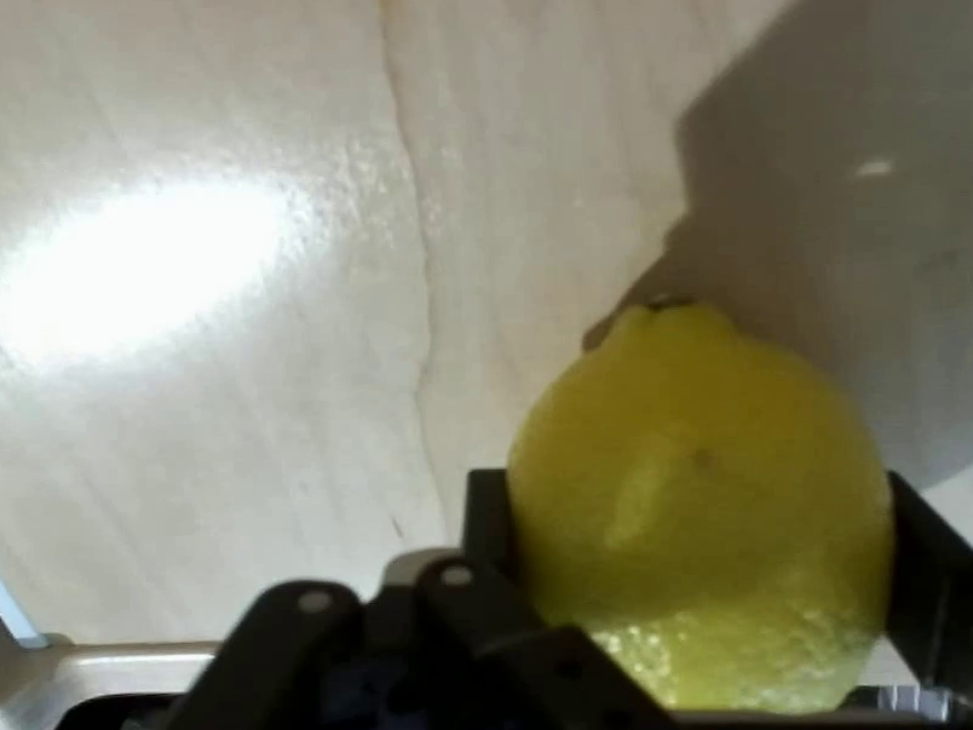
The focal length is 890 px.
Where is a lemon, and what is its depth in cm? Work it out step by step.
Position in the image: (698, 490)
Endpoints: (543, 394), (877, 636)
Size in pixels = sqrt((877 - 543)^2 + (636 - 394)^2) = 412 px
Actual size ≈ 6.4 cm
Depth = focal length * actual size / size in pixels = 890 * 6.4 / 412 = 13.8 cm
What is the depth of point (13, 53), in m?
0.150
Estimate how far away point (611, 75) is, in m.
0.140
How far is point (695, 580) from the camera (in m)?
0.130
